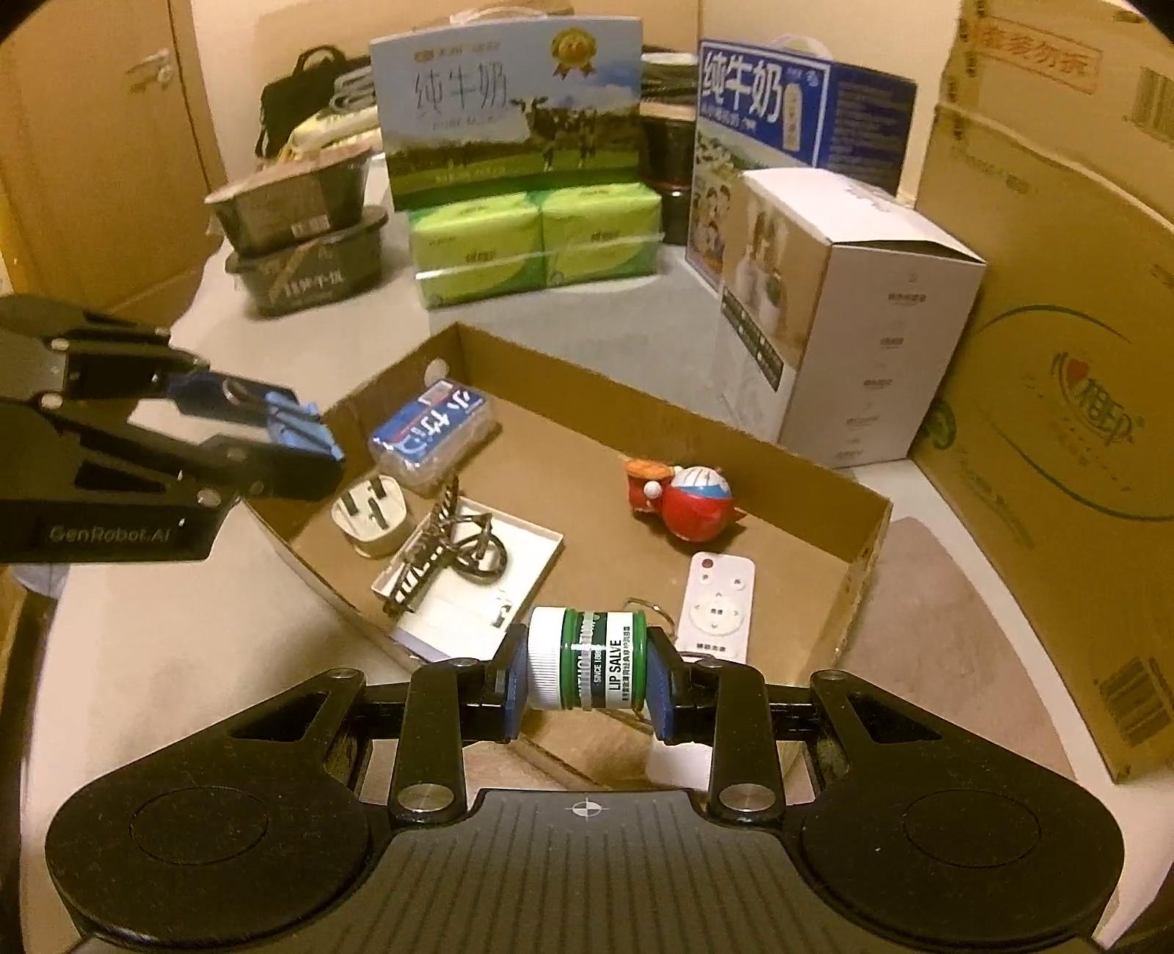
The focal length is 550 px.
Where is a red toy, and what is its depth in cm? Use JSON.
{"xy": [690, 498], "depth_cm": 31.1}
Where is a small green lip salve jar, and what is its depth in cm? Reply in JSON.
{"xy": [588, 660], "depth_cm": 12.9}
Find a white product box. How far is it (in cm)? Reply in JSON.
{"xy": [845, 293], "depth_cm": 26.6}
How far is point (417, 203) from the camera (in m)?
0.498
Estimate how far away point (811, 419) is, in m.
0.340
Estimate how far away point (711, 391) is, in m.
0.442
